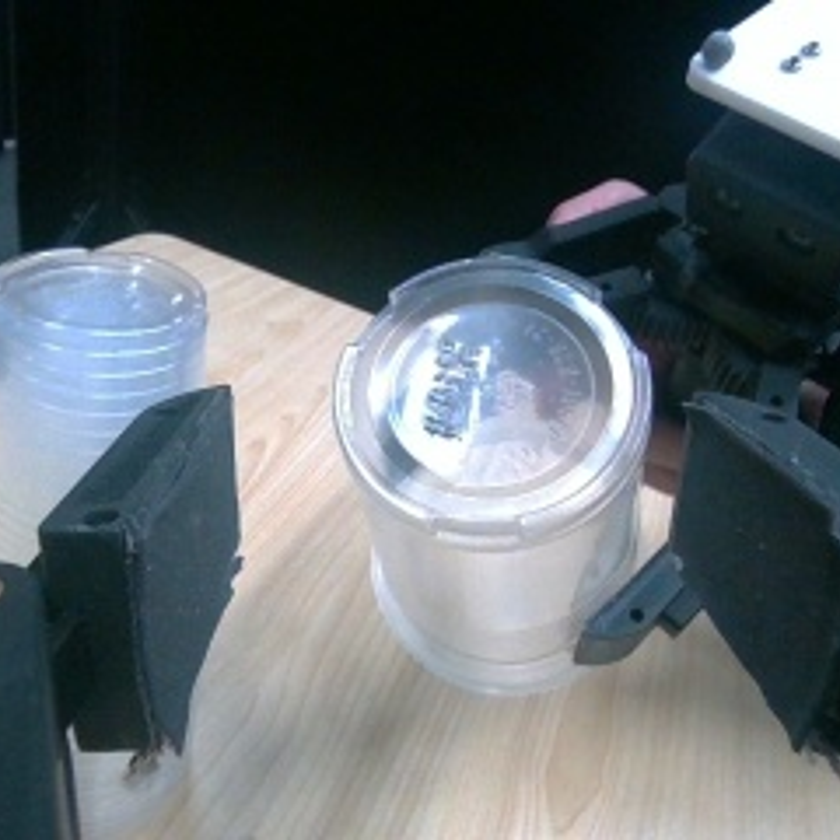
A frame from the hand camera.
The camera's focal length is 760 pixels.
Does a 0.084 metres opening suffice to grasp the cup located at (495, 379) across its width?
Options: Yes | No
Yes
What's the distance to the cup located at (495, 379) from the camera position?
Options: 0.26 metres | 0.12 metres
0.12 metres
